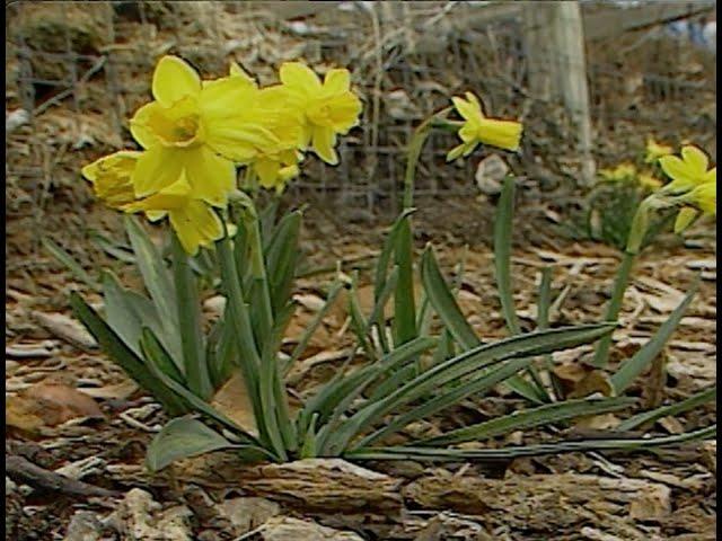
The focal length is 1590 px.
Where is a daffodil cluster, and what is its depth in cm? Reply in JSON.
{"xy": [220, 141], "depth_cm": 96.4}
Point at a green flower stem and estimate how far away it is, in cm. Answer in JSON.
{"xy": [624, 275], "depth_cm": 120.8}
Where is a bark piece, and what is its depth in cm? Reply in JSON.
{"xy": [298, 482], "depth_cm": 101.3}
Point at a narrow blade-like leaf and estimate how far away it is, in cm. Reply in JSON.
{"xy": [529, 419], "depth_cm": 107.1}
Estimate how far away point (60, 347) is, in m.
1.495
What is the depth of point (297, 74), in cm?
109.4
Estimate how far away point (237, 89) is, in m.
0.970
